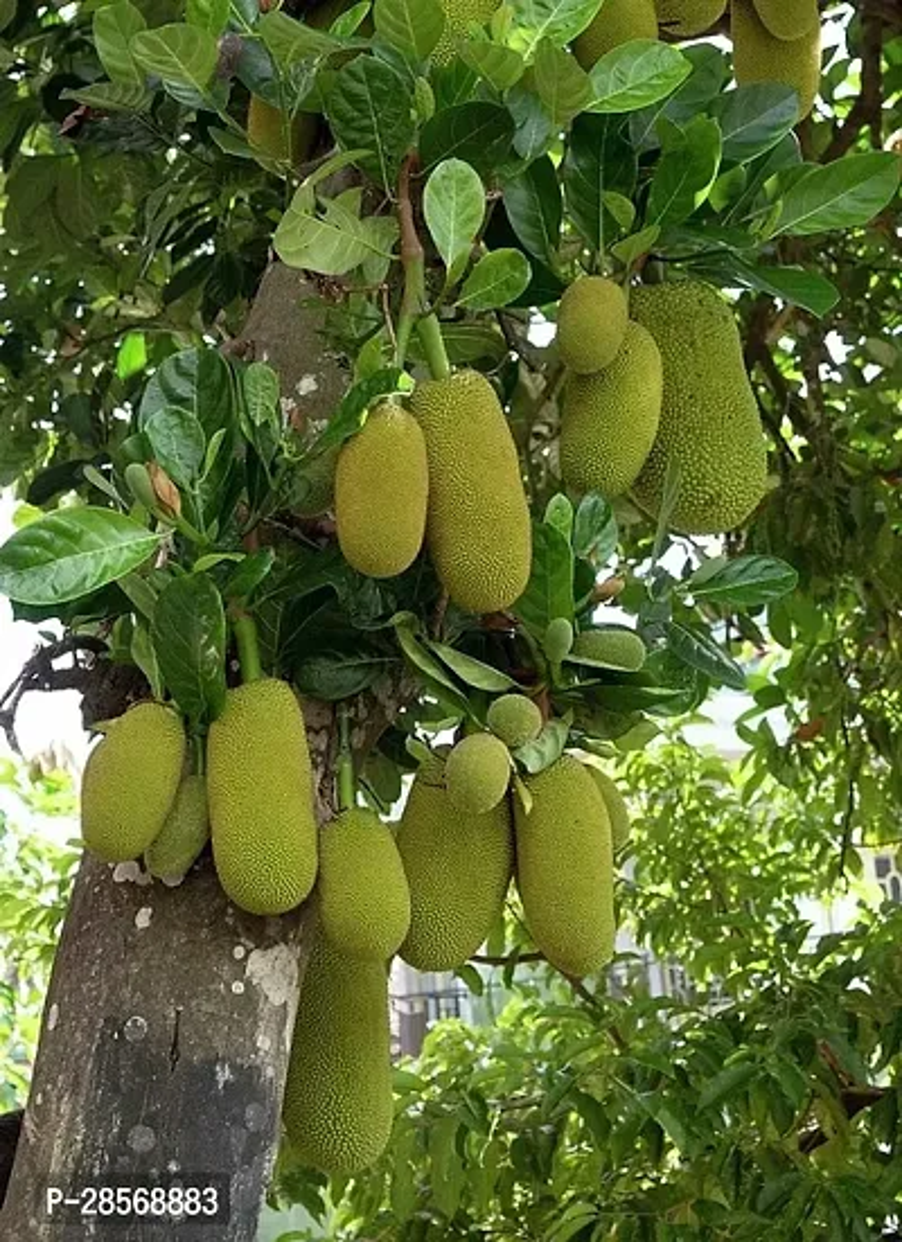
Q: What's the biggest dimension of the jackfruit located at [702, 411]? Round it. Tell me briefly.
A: It's about 0.3 m long.
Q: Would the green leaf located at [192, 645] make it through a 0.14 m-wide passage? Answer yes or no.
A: yes
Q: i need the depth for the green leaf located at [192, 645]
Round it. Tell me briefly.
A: 2.6 m or so.
